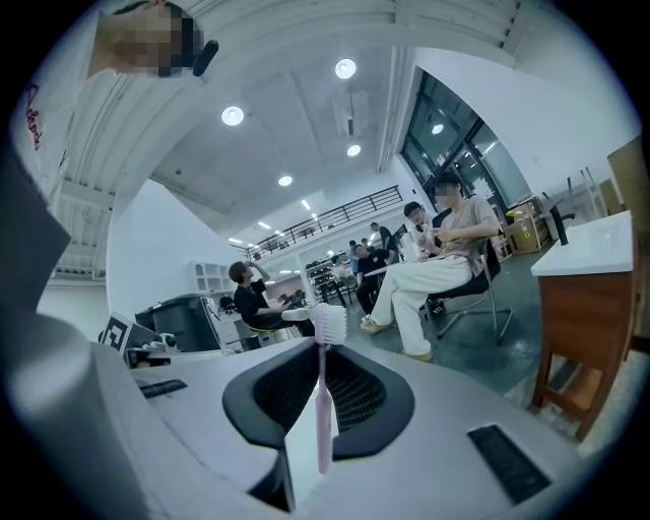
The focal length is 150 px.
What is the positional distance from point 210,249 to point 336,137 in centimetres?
545.5

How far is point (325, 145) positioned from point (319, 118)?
3.843 feet

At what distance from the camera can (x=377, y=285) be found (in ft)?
6.140

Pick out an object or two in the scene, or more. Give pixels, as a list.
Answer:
- pink toothbrush (321,406)

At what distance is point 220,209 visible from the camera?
618.9cm

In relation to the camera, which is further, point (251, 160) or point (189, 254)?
point (251, 160)

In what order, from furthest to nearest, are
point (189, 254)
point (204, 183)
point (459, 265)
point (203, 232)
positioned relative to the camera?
point (204, 183), point (203, 232), point (189, 254), point (459, 265)

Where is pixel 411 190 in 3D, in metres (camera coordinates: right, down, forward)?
(3.168, -2.565, 4.962)

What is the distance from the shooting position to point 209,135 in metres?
3.049

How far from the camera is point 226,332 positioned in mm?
2132

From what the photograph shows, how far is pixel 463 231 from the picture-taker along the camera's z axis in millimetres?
692

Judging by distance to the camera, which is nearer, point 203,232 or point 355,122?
point 203,232

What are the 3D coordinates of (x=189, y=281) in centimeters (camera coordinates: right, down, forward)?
(-250.2, 40.7, 223.9)

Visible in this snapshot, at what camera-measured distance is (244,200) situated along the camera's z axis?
632.5cm

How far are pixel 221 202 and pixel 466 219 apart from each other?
7826 mm

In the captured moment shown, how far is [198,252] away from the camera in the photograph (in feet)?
8.802

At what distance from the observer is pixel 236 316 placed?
8.071 feet

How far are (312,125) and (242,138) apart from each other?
7.444ft
